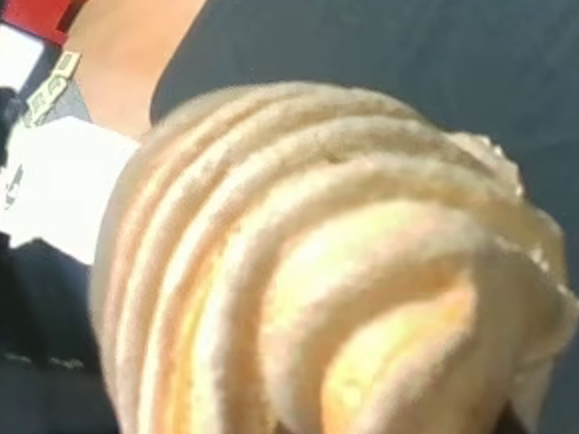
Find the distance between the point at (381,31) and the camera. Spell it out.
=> Fifty-eight centimetres
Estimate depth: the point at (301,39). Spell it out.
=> Sixty-four centimetres
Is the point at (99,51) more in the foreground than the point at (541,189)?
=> No
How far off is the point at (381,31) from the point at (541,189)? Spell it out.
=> Sixteen centimetres
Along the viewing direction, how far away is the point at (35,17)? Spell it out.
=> Three hundred eighty-four centimetres
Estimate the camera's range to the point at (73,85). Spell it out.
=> Three hundred fifty-five centimetres
